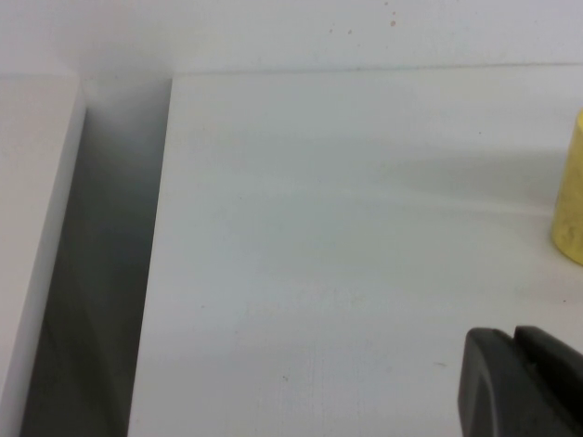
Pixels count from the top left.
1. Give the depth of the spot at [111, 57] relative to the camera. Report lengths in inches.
22.6
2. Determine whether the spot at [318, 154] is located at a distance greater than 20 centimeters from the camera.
yes
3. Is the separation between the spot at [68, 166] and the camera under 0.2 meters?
no
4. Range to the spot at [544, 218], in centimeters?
40.8
